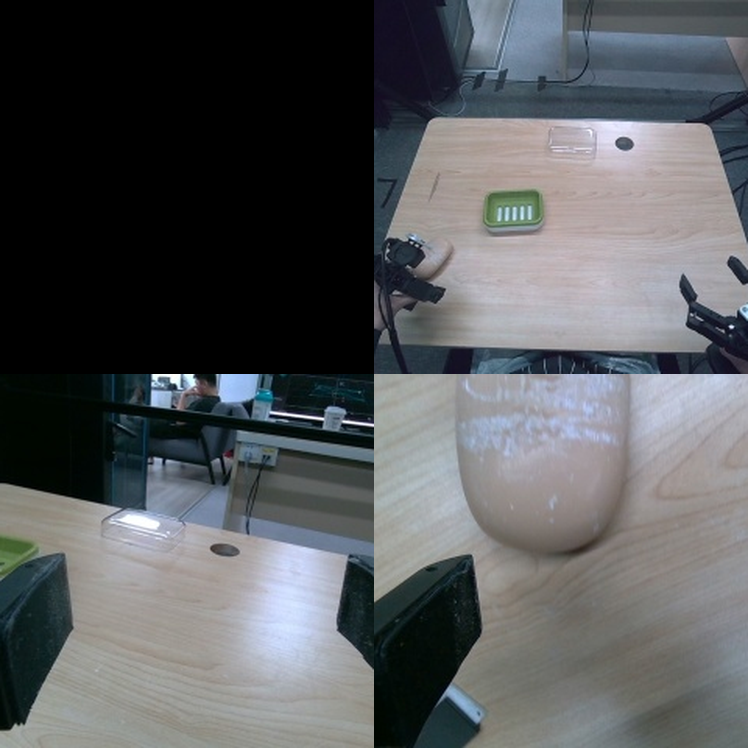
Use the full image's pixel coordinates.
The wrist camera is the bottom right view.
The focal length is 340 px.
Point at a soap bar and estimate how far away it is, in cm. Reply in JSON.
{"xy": [542, 460], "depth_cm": 10.3}
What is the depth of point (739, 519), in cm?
12.9
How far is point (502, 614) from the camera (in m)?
0.138
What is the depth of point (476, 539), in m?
0.135
